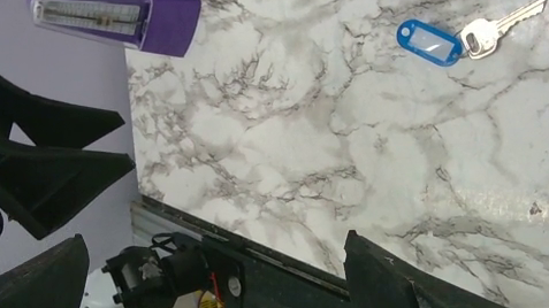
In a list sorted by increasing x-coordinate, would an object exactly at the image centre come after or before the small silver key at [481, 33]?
before
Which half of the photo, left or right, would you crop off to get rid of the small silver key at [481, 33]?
right
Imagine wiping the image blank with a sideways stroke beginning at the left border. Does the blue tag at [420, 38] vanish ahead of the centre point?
no
